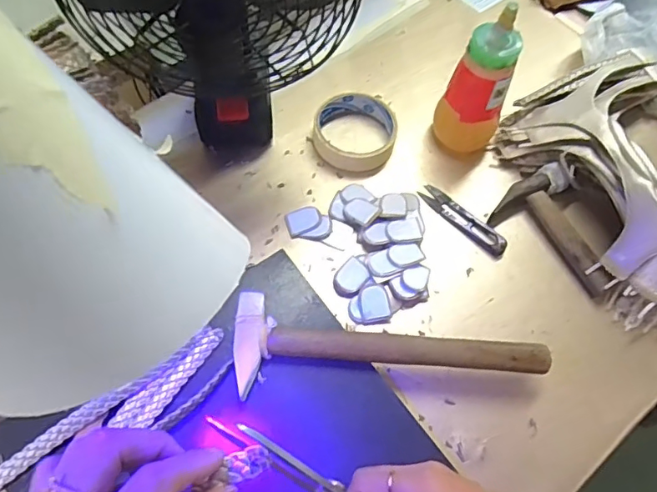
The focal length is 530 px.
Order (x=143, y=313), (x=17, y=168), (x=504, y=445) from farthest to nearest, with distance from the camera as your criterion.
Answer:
(x=504, y=445) → (x=143, y=313) → (x=17, y=168)

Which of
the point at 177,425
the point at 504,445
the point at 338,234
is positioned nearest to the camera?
the point at 177,425

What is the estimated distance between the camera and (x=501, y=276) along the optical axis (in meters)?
0.49

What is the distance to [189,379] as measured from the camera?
0.41 meters

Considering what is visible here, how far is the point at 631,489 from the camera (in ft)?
3.47

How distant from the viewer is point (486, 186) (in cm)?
54.7

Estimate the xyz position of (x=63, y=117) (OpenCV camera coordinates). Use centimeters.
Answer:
(-6.4, -3.1, 12.7)

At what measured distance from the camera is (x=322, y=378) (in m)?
0.42

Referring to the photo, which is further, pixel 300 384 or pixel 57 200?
pixel 300 384

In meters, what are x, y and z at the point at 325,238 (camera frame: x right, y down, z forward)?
(-0.003, -0.007, 0.497)

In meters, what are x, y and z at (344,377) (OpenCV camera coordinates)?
(0.013, 0.105, 0.420)

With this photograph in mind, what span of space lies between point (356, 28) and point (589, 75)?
10.58 inches

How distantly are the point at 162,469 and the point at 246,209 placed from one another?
0.33 metres

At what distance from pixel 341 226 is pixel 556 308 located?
21.1 cm

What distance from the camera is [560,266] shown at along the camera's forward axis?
49.6 cm

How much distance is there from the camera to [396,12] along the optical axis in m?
0.65

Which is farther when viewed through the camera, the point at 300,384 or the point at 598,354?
the point at 598,354

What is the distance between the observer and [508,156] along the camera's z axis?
1.786 feet

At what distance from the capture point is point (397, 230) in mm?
494

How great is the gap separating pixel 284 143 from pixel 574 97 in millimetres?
297

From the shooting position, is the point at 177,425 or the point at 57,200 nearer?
the point at 57,200

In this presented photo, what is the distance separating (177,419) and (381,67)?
1.438ft

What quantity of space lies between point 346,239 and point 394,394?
0.15 m
